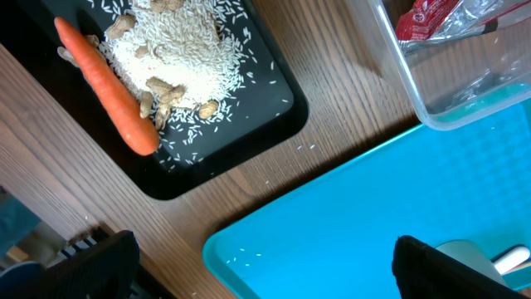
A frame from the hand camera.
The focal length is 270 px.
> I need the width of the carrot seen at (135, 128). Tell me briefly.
0.023 m, roughly.
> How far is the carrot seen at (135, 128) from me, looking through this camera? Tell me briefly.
About 0.255 m from the camera.
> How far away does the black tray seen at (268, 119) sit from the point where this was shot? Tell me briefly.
The black tray seen at (268, 119) sits about 0.278 m away.
